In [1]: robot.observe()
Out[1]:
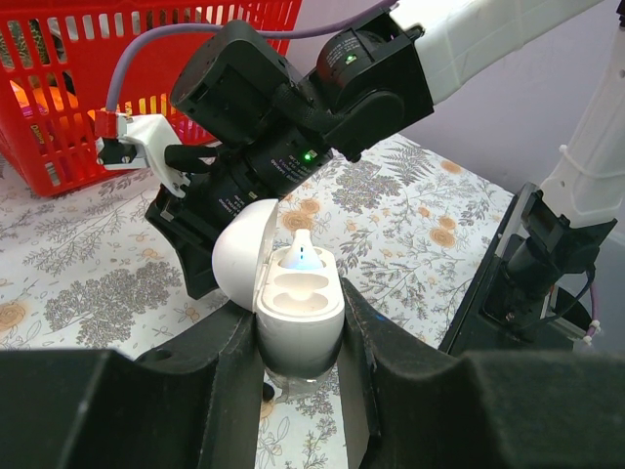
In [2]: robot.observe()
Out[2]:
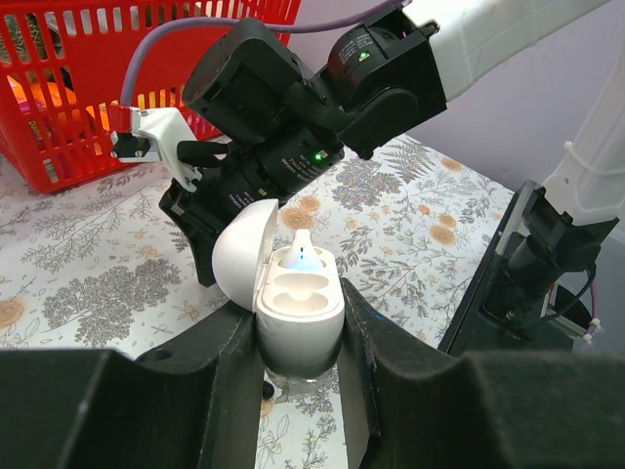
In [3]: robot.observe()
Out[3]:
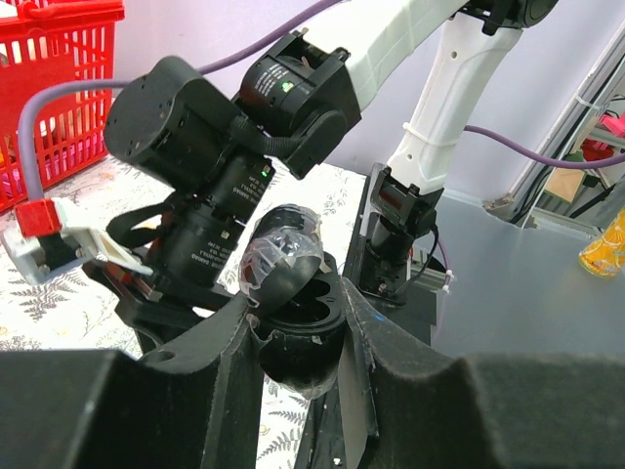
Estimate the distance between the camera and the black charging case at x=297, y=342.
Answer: 9.1 cm.
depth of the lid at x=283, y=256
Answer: 9.6 cm.
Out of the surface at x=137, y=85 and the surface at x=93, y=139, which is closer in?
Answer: The surface at x=137, y=85.
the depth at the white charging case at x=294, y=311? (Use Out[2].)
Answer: 9.8 cm.
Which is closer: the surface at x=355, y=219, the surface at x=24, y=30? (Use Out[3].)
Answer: The surface at x=24, y=30.
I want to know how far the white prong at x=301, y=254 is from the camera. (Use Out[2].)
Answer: 12.7 cm.
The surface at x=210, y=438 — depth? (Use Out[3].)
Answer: 6.2 cm.
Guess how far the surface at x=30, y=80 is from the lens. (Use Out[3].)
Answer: 44.3 cm.
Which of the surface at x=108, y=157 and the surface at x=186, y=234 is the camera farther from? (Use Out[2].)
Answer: The surface at x=108, y=157.
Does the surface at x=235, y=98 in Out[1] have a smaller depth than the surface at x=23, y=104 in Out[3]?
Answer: Yep.
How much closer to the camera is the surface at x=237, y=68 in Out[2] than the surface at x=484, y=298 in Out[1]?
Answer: 26.6 cm.
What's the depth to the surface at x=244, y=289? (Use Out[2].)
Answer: 10.0 cm.
